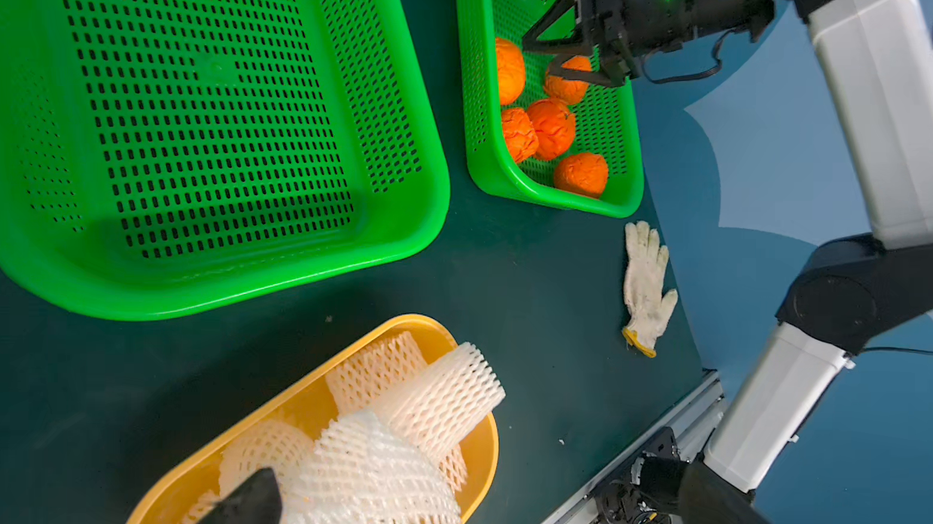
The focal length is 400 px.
The green perforated basket at (198, 153) appears at a camera distance of 30.8 cm.
In its own frame, the gripper should go toward the green perforated basket at (198, 153) by 21.6 cm to the left and 0.5 cm up.
